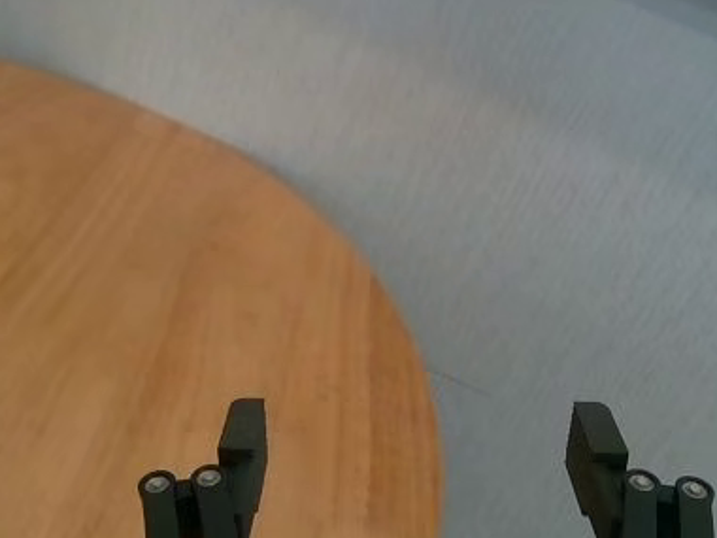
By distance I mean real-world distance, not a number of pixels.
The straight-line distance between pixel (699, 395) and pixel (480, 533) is 24.2 cm.
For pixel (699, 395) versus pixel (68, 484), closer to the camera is pixel (68, 484).
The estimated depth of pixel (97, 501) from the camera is 29.2 cm.
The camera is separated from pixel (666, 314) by 55.0 cm.
